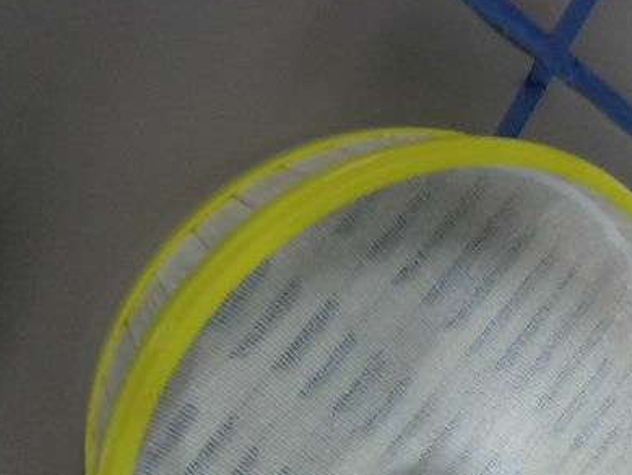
How far away from the viewer does the spot at (156, 422) sit? A rough figure will do.
0.23 m
Distance of the spot at (481, 13) from the lens? A rough figure will do.
0.27 m
What's the depth of the spot at (119, 183) in this frame? A rough figure will do.
0.25 m
At what distance from the camera does the spot at (631, 257) appear? A rough figure will do.
0.27 m
If you measured straight from the spot at (631, 257) to the spot at (364, 174) with a ruler, what would you get? A rough figure will do.
0.12 m
How far from the camera would you say the spot at (364, 174) is? A rough figure will do.
0.20 m
